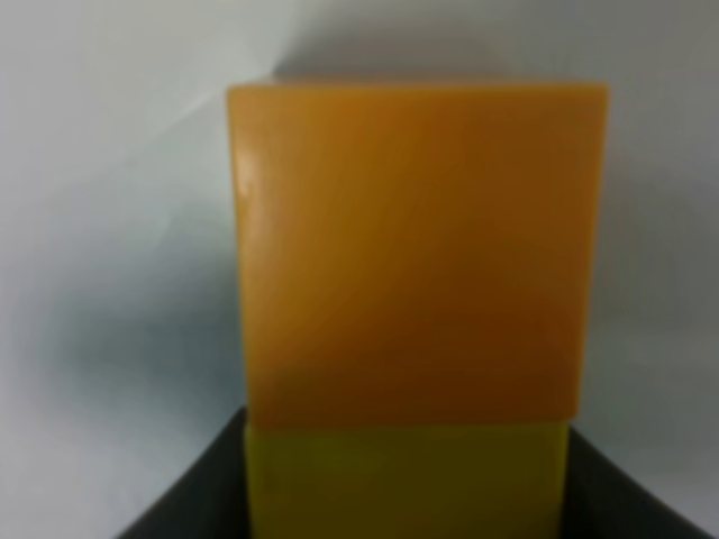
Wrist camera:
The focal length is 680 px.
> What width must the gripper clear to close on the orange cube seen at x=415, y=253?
1.9in
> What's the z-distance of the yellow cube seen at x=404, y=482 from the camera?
4.1in
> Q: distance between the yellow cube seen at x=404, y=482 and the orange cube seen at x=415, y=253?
1.4in
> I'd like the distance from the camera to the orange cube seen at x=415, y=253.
3.7in
